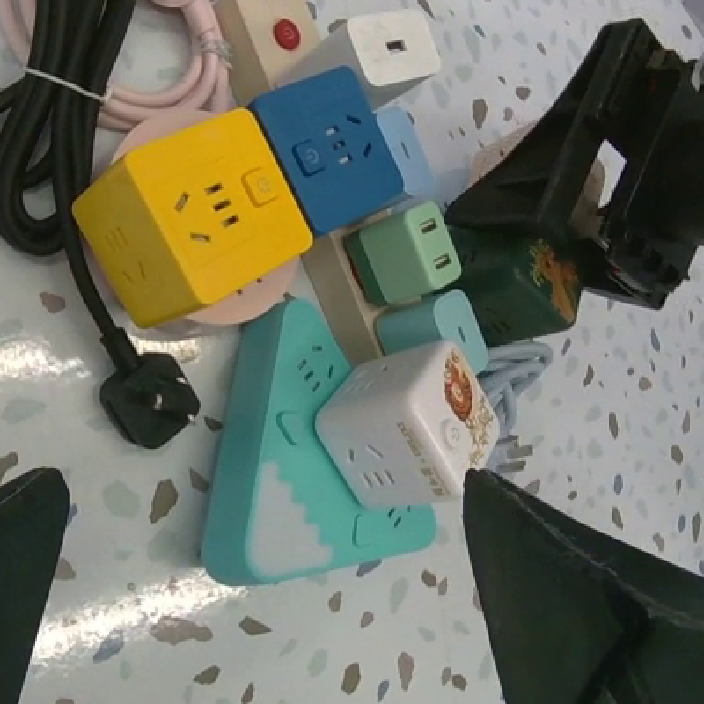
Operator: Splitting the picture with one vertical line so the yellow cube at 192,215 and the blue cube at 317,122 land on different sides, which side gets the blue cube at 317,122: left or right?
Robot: right
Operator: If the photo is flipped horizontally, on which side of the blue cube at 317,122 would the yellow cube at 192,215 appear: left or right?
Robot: right
